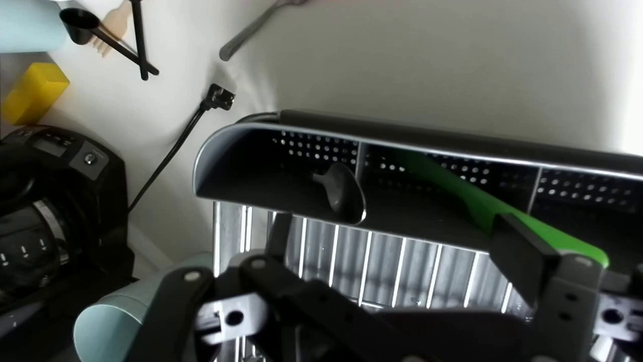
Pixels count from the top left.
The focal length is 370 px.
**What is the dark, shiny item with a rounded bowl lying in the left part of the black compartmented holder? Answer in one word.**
Spoon

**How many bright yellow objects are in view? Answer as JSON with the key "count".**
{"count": 1}

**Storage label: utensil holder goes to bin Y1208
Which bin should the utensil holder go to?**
Bin Y1208

**Check whether the green handle seen at column 479, row 206 lies at a greater depth than the point at column 371, row 67.**
No.

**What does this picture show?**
A robot gripper is above a black compartmented holder with a dark spoon and a green item in it, beside a white surface with utensils, a cable and a black appliance.

**Is the distance from the camera to the spoon seen at column 345, row 196 smaller than the distance from the camera to the point at column 529, row 93?**
Yes.

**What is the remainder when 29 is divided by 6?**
The remainder is 5

